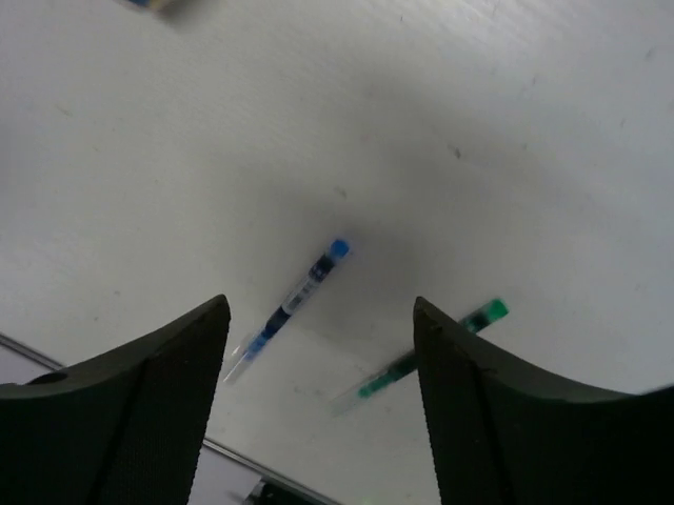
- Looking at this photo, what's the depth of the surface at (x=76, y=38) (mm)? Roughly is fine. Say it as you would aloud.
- two hundred seven millimetres
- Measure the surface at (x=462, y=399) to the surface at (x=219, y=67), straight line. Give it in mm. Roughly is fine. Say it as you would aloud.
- one hundred eighty-eight millimetres
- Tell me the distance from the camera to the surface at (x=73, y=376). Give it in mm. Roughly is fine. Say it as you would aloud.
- seventy-eight millimetres
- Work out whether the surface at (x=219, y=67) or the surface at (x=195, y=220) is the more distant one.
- the surface at (x=195, y=220)
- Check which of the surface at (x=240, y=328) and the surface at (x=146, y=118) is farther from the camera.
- the surface at (x=240, y=328)
